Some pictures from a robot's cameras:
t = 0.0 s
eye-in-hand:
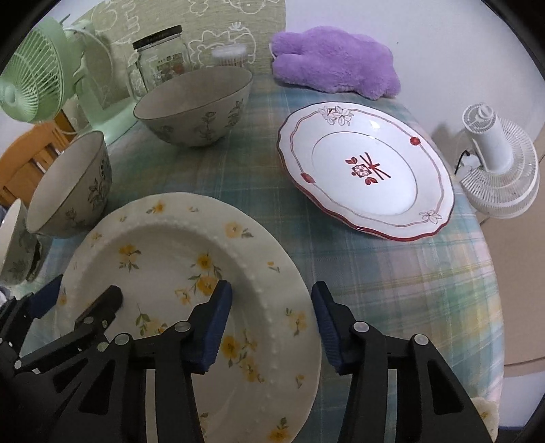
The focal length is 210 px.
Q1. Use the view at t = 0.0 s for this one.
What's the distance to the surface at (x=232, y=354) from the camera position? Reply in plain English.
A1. Along the camera's viewing axis, the surface at (x=232, y=354) is 11.0 cm out.

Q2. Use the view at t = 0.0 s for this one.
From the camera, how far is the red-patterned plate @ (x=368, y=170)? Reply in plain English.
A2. The estimated depth of the red-patterned plate @ (x=368, y=170) from the camera is 18.2 cm.

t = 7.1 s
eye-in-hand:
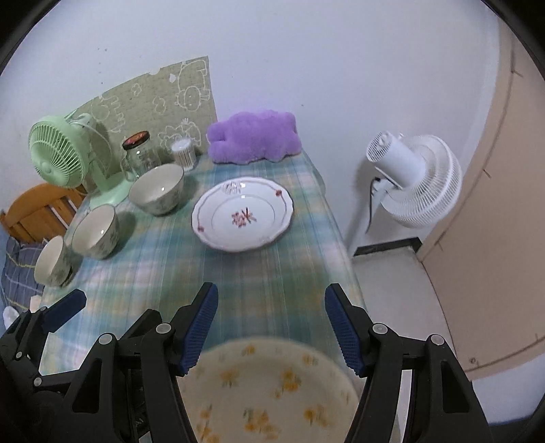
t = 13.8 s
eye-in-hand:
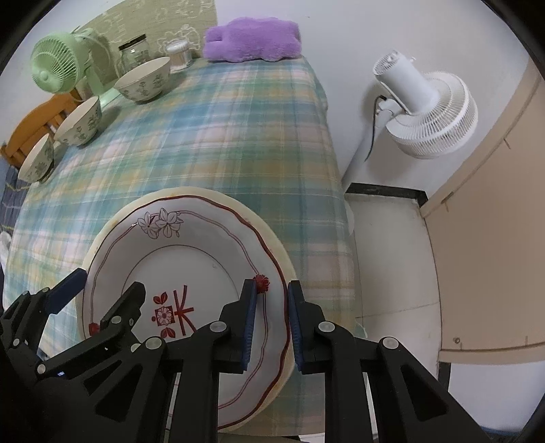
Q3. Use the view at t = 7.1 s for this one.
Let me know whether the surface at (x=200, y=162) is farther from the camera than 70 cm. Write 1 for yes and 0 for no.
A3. 0

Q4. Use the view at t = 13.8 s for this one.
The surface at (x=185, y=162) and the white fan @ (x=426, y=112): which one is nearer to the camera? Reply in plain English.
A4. In the depth comparison of the surface at (x=185, y=162) and the white fan @ (x=426, y=112), the closer one is the surface at (x=185, y=162).

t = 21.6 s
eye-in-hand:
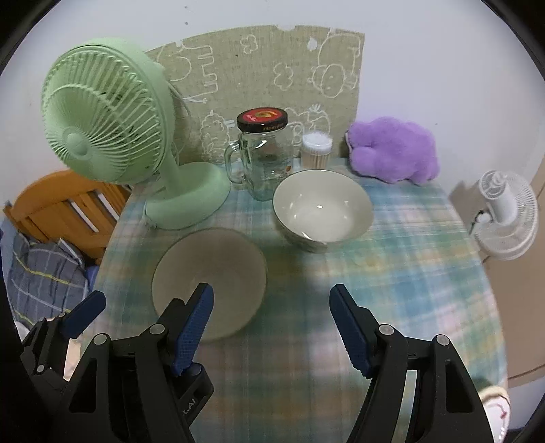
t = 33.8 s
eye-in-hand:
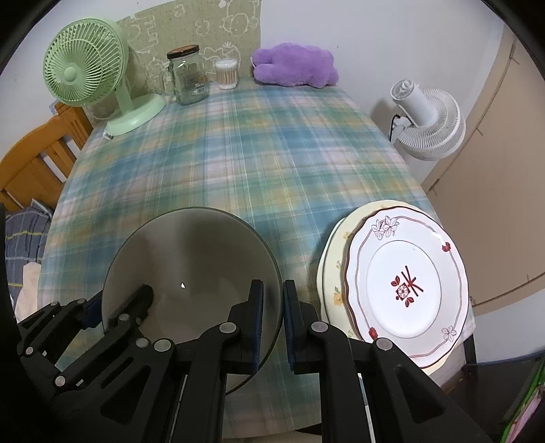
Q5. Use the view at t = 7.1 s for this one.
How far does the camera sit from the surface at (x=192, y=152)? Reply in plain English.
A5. The distance from the camera to the surface at (x=192, y=152) is 47.7 cm.

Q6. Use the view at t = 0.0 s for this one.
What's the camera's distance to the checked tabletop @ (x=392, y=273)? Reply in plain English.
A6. The checked tabletop @ (x=392, y=273) appears at a camera distance of 14.1 cm.

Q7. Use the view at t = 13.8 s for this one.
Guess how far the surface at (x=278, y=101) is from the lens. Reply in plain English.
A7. The camera is separated from the surface at (x=278, y=101) by 28.4 cm.

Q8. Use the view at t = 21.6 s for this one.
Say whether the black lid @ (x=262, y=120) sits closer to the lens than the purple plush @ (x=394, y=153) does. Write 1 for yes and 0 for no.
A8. 1

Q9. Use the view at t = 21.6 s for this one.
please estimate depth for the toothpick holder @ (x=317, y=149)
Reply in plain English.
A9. The distance from the camera to the toothpick holder @ (x=317, y=149) is 32.7 cm.

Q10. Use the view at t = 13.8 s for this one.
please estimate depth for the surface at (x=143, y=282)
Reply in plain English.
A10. Seen from the camera, the surface at (x=143, y=282) lies at a depth of 15.1 cm.

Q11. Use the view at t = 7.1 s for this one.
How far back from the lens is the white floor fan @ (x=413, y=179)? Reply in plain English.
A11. The picture puts the white floor fan @ (x=413, y=179) at a depth of 44.1 cm.

